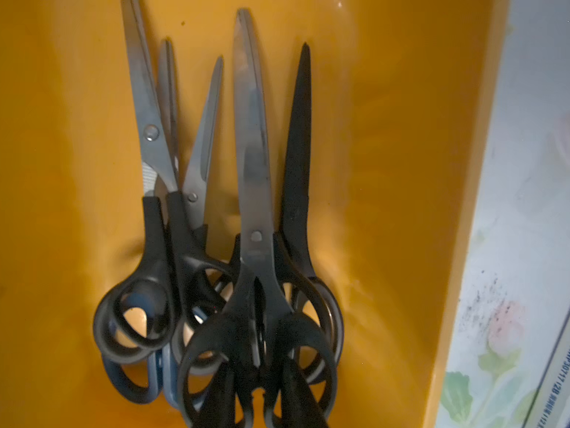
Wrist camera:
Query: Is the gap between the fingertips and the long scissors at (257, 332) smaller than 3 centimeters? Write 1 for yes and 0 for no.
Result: 1
